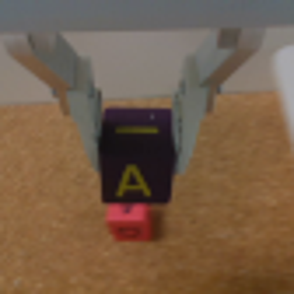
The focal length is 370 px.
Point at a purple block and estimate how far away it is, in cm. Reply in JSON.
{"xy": [138, 155], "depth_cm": 16.7}
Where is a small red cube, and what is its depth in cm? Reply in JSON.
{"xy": [127, 222], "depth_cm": 32.3}
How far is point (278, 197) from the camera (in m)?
0.36
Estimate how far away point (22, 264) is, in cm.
34.2
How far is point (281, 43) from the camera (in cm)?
42.0
